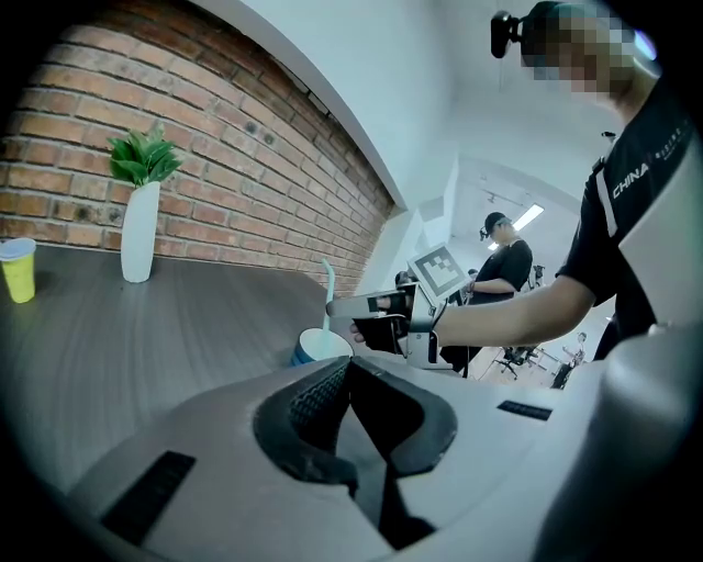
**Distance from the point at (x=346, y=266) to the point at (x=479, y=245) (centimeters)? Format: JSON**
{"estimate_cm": 497.6}

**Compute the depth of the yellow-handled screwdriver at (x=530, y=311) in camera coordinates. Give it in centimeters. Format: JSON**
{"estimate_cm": null}

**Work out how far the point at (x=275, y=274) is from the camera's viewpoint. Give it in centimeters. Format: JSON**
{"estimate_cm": 62.0}

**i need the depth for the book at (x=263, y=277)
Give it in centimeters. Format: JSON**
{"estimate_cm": null}

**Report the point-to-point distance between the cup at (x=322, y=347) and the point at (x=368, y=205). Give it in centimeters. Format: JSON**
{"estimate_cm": 101.0}

